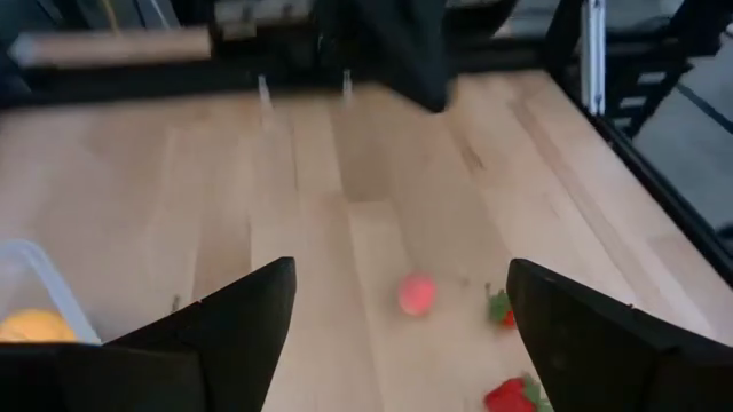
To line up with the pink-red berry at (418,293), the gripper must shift right.
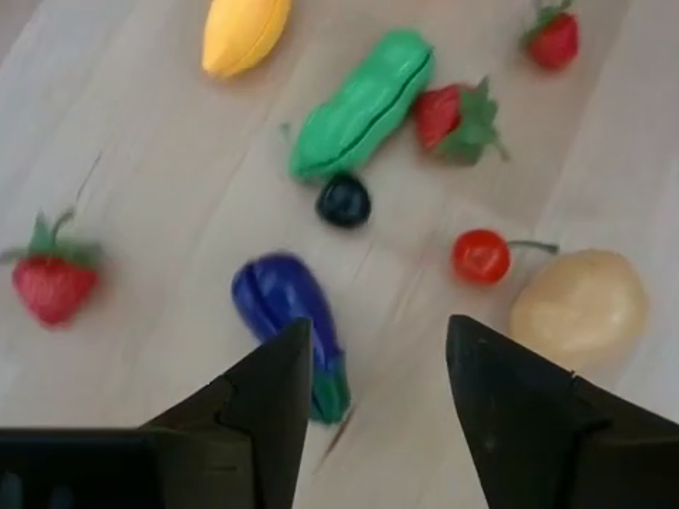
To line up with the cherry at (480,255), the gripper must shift right.
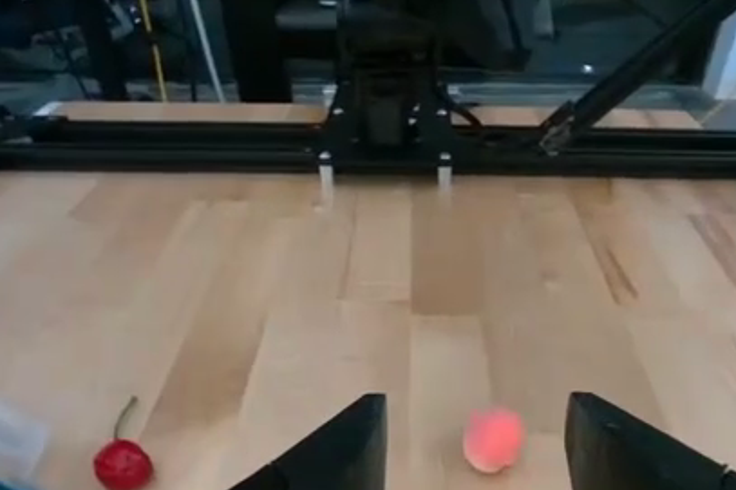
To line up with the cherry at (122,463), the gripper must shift left.
